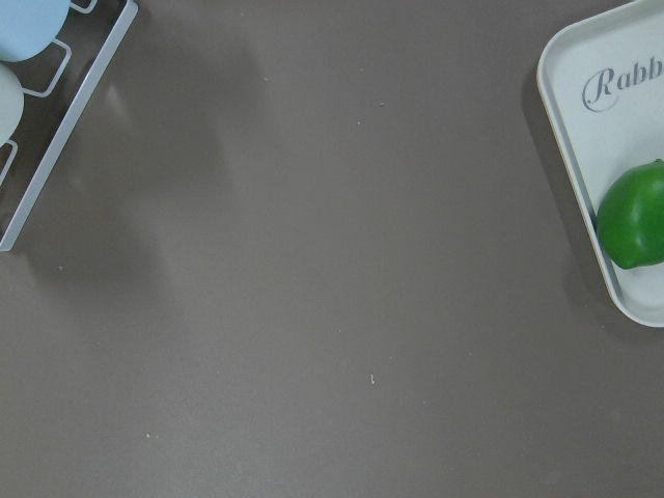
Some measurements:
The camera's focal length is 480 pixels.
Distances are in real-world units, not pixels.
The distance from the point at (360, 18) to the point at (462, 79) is 8.8 cm.
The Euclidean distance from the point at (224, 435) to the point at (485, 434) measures 20.2 cm.
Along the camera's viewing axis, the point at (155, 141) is 37.6 cm out.
